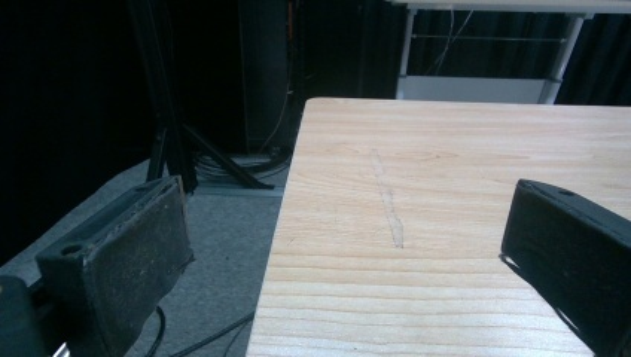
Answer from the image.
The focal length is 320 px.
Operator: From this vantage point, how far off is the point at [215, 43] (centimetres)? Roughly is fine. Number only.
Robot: 113
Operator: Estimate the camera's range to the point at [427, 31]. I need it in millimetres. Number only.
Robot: 1229
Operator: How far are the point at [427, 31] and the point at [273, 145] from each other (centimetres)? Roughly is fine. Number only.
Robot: 75
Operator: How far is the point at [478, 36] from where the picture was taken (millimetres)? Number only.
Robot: 1244
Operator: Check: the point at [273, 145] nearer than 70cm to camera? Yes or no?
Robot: No
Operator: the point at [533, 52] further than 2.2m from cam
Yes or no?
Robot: No
